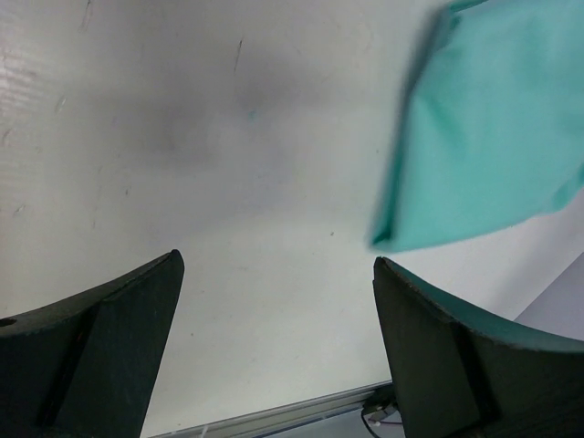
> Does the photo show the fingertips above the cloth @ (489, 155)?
No
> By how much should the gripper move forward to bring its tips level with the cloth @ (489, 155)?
5.2 inches
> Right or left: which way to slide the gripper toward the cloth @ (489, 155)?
Right
